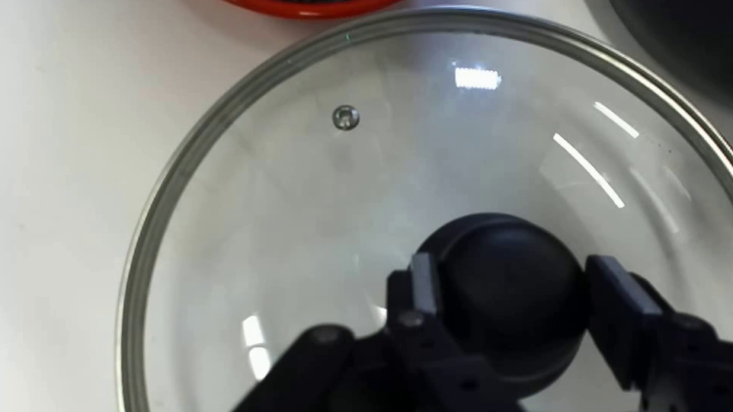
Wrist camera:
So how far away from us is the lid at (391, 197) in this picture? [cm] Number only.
23.2
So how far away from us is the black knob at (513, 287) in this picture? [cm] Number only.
15.7
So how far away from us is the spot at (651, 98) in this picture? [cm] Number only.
23.3
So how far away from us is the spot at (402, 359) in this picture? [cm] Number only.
11.5
